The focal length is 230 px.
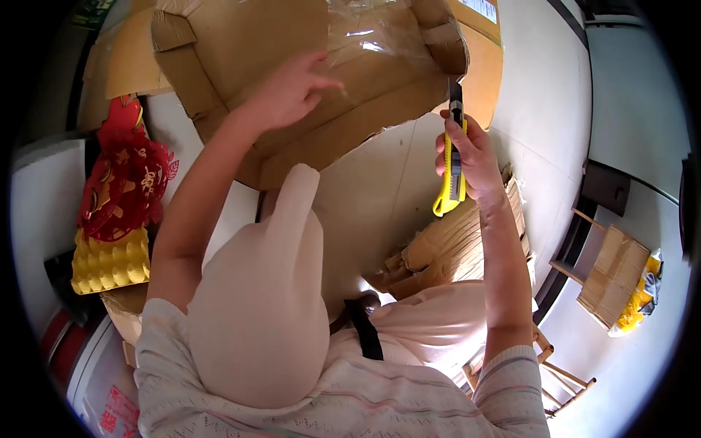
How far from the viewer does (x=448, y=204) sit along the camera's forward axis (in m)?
0.31

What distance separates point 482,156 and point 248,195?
447mm

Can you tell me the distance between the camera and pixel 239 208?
1.489 ft

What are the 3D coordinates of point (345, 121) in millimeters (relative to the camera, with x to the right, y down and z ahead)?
(-16, -160, 379)

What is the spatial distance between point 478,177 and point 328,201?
36.5cm

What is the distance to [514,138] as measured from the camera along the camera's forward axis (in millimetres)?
524

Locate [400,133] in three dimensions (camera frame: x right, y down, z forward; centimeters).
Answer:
(10.7, -18.2, 49.3)

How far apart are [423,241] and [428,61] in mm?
384

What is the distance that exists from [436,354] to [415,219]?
1.093 feet

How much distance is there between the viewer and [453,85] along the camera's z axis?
235 mm

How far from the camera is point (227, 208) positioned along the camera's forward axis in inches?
17.53

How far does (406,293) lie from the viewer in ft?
1.71

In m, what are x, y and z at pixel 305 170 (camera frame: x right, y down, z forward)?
(-0.068, -0.057, 0.304)

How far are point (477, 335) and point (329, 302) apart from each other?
0.43 metres

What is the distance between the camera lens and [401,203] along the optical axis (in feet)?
1.80

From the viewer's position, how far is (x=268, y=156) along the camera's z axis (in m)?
0.40

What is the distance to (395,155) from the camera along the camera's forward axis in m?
0.51
